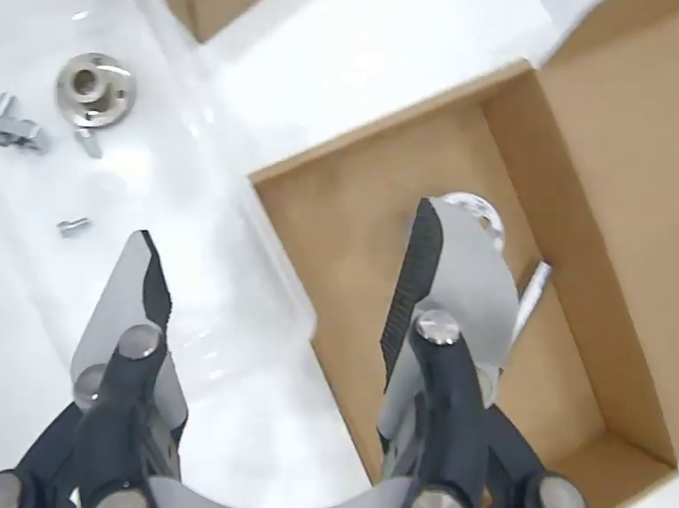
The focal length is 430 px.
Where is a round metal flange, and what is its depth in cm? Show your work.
Position in the image: (96, 92)
Endpoints: (56, 90), (136, 90)
Span in pixels = 136 - 56 = 80 px
Actual span: about 5.6 cm
Depth = focal length * actual span / span in pixels = 430 * 5.6 / 80 = 30.1 cm
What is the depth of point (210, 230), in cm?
33.2
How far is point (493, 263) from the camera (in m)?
0.095
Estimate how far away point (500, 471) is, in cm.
7.6
